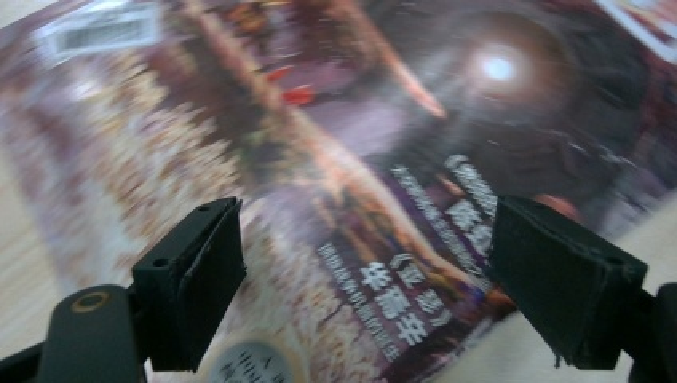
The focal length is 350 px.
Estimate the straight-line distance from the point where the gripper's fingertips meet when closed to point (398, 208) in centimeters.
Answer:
1.1

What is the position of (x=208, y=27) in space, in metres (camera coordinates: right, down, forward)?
(-0.053, -0.067, 0.141)

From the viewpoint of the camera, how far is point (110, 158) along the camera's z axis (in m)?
0.126

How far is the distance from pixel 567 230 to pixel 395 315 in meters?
0.055

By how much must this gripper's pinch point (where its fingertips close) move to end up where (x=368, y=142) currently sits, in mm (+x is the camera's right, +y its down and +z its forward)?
(1, -25, 10)

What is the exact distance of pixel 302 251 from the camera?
114mm

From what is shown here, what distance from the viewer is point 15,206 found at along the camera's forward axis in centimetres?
12.2

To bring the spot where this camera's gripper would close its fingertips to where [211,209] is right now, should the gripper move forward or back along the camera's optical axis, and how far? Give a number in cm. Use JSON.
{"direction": "back", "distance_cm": 2.9}

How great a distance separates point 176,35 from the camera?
14.1 centimetres

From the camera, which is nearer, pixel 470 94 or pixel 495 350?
pixel 495 350

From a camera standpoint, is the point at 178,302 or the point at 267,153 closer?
the point at 178,302

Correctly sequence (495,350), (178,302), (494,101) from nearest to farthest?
(178,302) → (495,350) → (494,101)

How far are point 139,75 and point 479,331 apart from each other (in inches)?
6.04

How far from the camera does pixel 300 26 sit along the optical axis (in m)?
0.138

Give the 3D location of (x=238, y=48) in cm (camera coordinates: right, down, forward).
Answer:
(-4.0, -5.7, 13.7)

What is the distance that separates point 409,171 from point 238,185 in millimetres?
59

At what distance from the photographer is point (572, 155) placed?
0.382 ft

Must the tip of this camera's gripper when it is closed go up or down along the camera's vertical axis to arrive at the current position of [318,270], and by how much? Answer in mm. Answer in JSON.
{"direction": "down", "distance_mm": 18}

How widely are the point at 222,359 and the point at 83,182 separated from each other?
8.1 cm

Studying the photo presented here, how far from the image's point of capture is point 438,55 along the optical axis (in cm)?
13.0

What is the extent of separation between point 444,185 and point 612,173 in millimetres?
56

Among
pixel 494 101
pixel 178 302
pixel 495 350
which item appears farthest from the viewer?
pixel 494 101

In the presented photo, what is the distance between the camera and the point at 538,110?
0.399ft

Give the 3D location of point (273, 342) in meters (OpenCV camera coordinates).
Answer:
(-0.020, 0.046, 0.106)

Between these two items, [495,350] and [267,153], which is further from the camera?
[267,153]

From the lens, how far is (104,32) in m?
0.143

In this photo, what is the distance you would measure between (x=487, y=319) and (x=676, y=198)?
0.236ft
